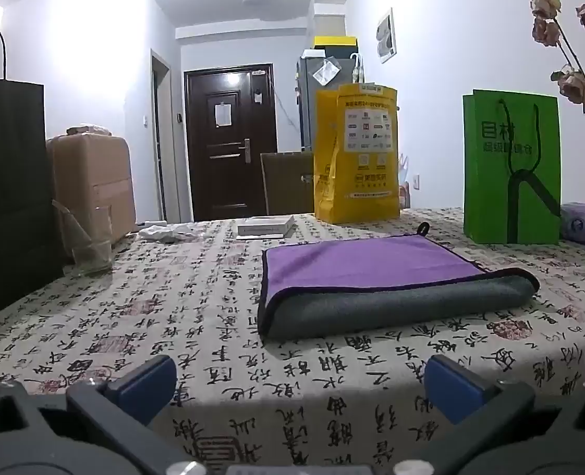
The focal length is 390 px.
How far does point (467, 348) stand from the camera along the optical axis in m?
0.288

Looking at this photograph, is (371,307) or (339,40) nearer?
(371,307)

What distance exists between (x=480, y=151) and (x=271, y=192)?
104.5 cm

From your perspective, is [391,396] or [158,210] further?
[158,210]

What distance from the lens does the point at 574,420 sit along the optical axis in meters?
0.059

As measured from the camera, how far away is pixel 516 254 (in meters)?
0.547

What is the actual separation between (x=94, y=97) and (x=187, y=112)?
2151mm

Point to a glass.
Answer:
[93, 244]

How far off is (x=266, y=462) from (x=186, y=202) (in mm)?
4718

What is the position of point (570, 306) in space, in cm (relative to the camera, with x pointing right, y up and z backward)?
(29.7, -6.9, -33.4)

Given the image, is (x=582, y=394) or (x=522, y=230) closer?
(x=582, y=394)

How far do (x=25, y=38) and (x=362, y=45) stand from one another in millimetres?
3039

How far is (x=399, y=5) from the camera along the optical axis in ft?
6.936

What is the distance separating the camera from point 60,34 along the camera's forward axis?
2.569 m

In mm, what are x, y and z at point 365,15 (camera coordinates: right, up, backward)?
(603, 1896, -2885)

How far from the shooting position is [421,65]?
1.968 meters

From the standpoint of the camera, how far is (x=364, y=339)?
323 mm

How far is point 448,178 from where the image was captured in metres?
1.810
